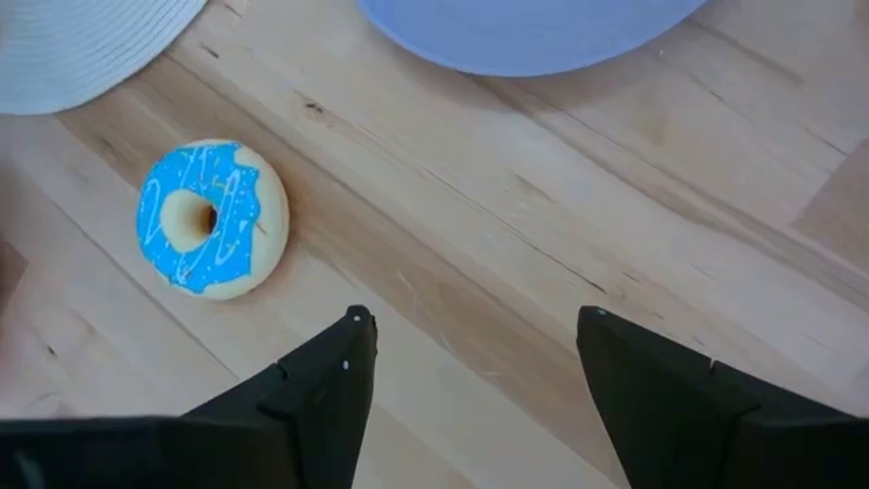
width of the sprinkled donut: 80mm.
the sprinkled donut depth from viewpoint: 235mm.
